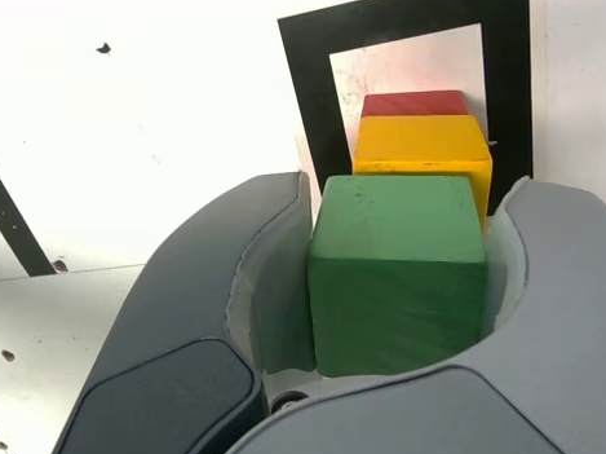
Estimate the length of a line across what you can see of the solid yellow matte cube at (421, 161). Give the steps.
Actual size ~ 4.1 cm
Endpoints: (355, 150), (491, 174)
Size in the image = sqrt((491 - 355)**2 + (174 - 150)**2) = 138 px
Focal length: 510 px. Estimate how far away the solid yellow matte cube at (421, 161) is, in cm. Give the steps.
Distance = focal length * actual size / size in the image = 510 * 4.1 / 138 = 15.2 cm
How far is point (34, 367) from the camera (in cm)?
35.1
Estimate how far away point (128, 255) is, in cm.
28.5
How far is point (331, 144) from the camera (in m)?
0.23
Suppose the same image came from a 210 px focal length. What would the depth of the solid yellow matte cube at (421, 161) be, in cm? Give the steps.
Distance = focal length * actual size / size in the image = 210 * 4.1 / 138 = 6.2 cm
